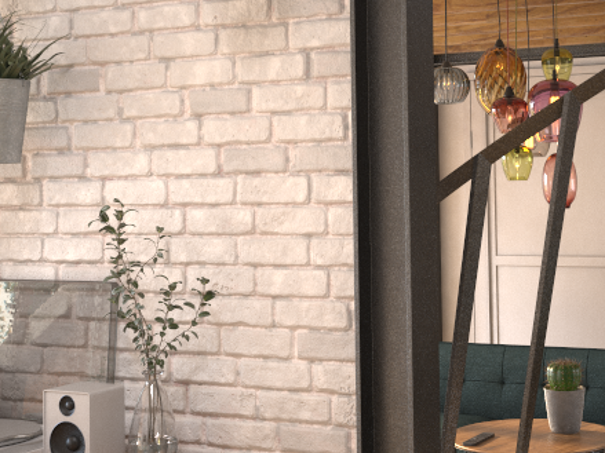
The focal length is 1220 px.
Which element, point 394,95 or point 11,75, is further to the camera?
point 11,75

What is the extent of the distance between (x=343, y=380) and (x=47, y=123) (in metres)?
1.06

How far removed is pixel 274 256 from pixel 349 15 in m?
0.59

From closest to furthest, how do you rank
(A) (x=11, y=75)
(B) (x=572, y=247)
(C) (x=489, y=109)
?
(A) (x=11, y=75), (C) (x=489, y=109), (B) (x=572, y=247)

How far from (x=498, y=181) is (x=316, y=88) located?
4970mm

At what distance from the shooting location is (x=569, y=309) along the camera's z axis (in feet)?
24.3

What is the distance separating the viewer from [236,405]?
9.66ft

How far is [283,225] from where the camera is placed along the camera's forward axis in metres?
2.86

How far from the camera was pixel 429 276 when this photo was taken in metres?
2.66

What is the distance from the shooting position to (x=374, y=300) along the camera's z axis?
2.69m

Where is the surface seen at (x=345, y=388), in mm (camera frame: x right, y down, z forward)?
(99, 364, 2787)

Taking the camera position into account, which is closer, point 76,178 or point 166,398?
point 166,398

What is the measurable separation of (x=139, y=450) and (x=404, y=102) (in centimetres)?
100

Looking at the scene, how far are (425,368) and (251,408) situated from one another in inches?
19.2

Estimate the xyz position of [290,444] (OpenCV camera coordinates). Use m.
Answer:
(-0.02, 0.50, 2.87)

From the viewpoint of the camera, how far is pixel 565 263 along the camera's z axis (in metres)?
7.40

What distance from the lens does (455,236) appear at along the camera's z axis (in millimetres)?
7801

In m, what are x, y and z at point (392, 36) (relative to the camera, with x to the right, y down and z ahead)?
(0.19, -0.42, 2.64)

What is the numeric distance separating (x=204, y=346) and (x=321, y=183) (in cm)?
51

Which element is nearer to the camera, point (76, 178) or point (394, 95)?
point (394, 95)

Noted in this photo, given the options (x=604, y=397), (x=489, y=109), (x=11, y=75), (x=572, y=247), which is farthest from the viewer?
(x=572, y=247)

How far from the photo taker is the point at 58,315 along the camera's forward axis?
3.20 meters

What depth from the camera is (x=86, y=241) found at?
3167 millimetres
